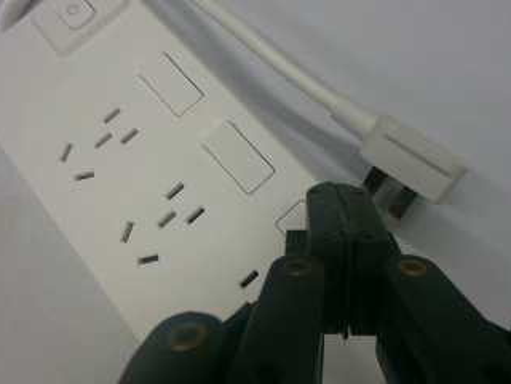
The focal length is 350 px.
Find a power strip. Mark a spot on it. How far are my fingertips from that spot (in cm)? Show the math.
Where the fingertips would meet: pixel (331, 218), depth ≈ 11.2 cm
Power strip: pixel (170, 184), depth ≈ 13.0 cm
Forward = object depth − fingertip depth = 13.0 − 11.2 = 1.8 cm
Right of the fingertips ≈ -5.9 cm
Down from the fingertips ≈ -1.1 cm
Total distance = √(forward² + right² + down²) = √(1.8² + (-5.9)² + (-1.1)²) = 6.3 cm
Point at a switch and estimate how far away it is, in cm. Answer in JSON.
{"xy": [75, 15], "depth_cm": 14.8}
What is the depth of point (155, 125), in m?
0.135
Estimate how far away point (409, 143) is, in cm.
11.2
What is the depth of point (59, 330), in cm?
14.7
